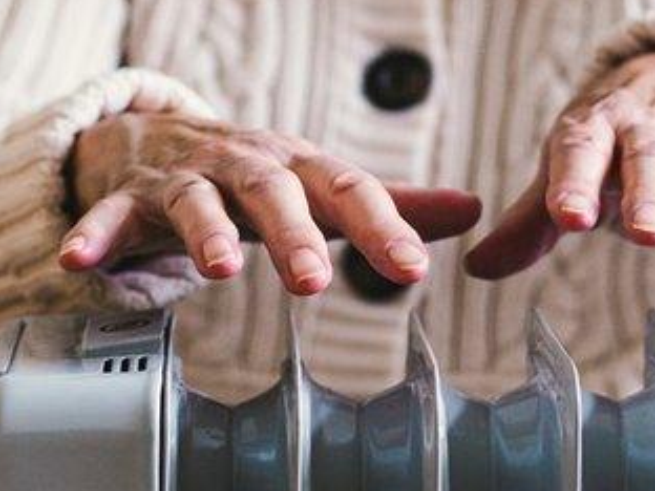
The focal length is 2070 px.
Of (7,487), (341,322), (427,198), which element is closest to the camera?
(7,487)

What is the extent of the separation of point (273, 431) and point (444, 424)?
0.06m

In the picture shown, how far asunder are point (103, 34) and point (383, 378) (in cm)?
23

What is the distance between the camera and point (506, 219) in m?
0.78

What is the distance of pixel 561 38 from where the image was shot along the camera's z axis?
108 cm

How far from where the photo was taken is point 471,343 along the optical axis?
1076mm

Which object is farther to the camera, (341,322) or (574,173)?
(341,322)

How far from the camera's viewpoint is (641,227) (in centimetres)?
69

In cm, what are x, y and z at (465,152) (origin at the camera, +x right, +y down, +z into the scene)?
(7, -5, 109)

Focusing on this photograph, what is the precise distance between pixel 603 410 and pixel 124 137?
0.72 ft

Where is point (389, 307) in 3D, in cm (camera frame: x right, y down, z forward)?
(3, 3, 105)

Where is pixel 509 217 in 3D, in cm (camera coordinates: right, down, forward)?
(7, -1, 78)

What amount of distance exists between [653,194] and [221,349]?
1.36ft

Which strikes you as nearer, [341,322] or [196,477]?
[196,477]

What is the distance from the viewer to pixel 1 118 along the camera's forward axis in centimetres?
102

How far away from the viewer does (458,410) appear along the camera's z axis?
0.71 meters

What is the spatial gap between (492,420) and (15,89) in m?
0.42

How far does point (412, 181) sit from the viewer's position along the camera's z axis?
1071mm

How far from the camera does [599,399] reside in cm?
72

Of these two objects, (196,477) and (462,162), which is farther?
(462,162)

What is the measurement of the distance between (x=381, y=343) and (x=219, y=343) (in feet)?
0.29

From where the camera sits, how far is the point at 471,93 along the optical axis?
3.60 ft

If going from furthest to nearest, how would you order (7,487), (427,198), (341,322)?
(341,322)
(427,198)
(7,487)
